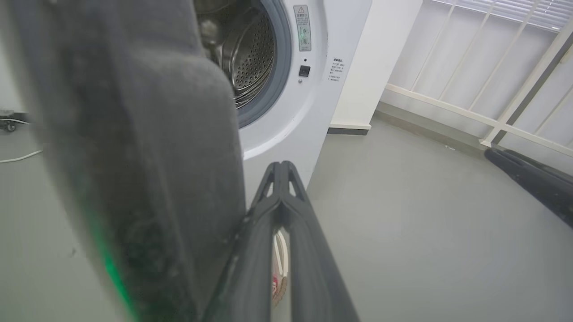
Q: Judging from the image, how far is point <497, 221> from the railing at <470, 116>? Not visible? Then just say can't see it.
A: 0.941 meters
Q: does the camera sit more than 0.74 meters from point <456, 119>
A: yes
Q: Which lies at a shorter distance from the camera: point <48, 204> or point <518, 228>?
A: point <48, 204>
